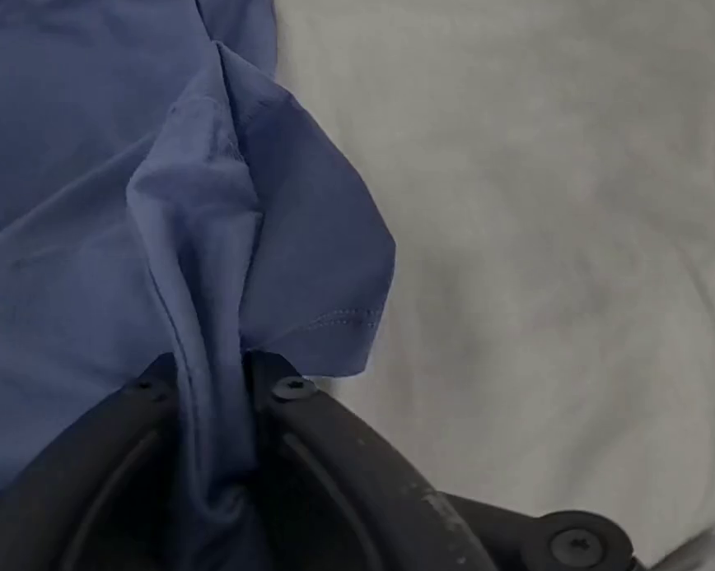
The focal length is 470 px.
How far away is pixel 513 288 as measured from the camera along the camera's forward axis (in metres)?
0.213

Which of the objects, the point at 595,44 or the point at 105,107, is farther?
the point at 595,44

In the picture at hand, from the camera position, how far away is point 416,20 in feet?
0.865

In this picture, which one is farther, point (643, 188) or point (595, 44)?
point (595, 44)

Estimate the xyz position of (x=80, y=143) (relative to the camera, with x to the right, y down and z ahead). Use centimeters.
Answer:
(-14.1, -6.8, 20.1)

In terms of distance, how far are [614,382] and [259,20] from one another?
0.270 m

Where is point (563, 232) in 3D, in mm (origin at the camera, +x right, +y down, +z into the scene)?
(103, -21, 224)

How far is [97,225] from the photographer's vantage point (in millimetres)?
191

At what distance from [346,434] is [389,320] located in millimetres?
122

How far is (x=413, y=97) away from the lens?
0.245 meters

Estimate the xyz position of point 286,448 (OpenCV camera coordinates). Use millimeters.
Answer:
(-11, 30, 82)

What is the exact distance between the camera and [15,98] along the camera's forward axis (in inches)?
8.09

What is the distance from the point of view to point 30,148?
0.652ft

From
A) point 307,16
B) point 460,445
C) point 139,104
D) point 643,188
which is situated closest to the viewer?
point 460,445

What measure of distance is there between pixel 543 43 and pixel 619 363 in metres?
0.196

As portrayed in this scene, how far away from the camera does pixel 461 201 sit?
0.741ft

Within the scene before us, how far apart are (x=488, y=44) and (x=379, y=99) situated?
88 millimetres

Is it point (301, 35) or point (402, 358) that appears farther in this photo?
point (301, 35)

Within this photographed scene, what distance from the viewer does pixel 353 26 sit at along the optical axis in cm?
25.9

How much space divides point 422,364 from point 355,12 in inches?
8.46

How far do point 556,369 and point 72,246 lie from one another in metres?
0.224

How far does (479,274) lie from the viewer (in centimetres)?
21.4

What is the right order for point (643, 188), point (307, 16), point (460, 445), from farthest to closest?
1. point (307, 16)
2. point (643, 188)
3. point (460, 445)
